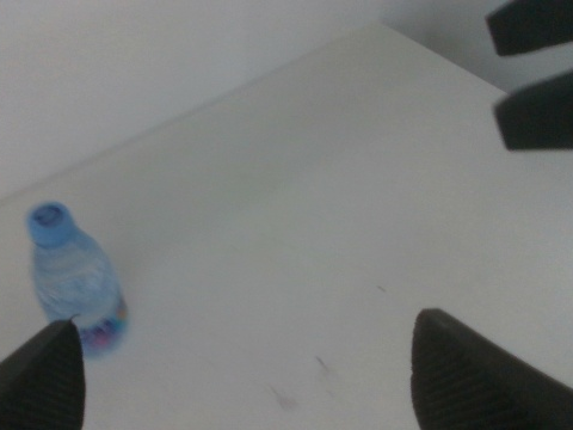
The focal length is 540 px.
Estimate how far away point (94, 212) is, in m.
0.614
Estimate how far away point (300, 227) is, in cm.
58.8
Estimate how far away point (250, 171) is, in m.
0.648
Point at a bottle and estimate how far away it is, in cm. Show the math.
Position in the image: (75, 282)
Edge pixels: (37, 295), (109, 260)
Apparent size = √((109 − 37)² + (295 − 260)²) = 80 px
Physical size ≈ 6.3 cm
Depth = focal length × physical size / apparent size = 540 × 6.3 / 80 = 42.5 cm
